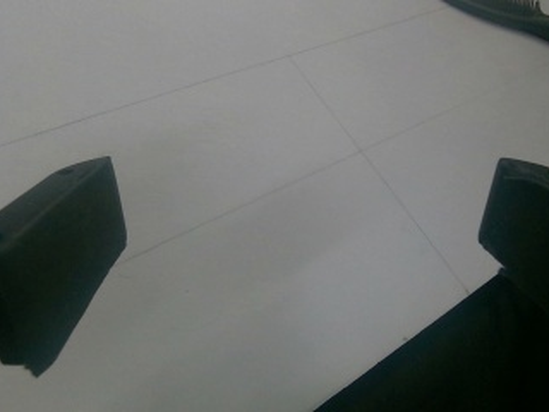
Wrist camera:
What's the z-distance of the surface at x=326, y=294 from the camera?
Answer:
Around 0.199 m
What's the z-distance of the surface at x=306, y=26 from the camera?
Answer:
Around 0.293 m
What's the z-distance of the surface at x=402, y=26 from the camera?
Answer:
Around 0.311 m
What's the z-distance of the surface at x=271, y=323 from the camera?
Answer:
Around 0.188 m
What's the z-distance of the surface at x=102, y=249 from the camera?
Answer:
Around 0.083 m
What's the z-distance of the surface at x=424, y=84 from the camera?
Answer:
Around 0.284 m
